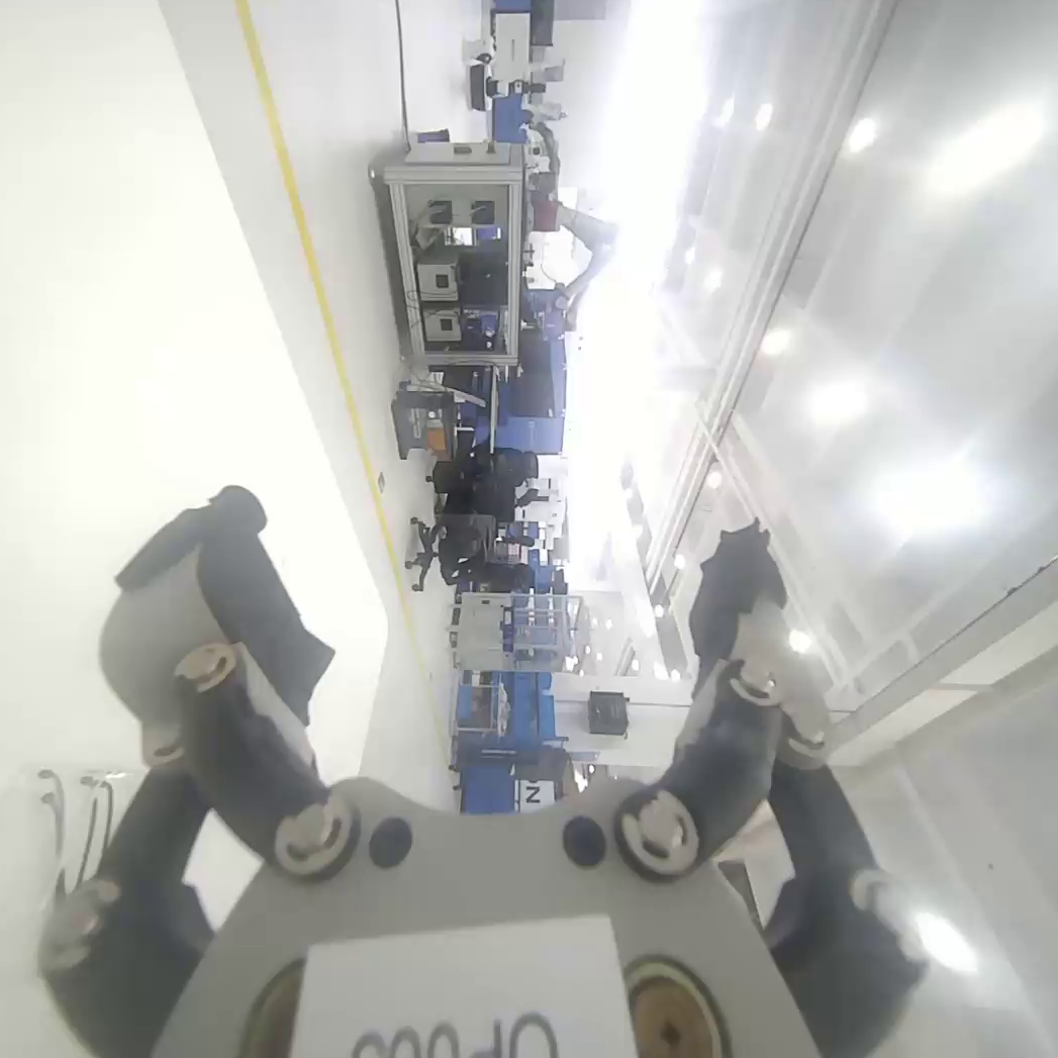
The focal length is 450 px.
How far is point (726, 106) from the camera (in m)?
5.32
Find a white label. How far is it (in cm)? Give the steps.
Pixel: (536, 989)
Endpoints: (302, 987), (623, 987)
Apparent size = 623 − 302 = 321 px
True size ≈ 3.8 cm
Depth = focal length × true size ÷ apparent size = 450 × 3.8 ÷ 321 = 5.3 cm
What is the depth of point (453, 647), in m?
5.55
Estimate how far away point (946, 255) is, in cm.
310.5
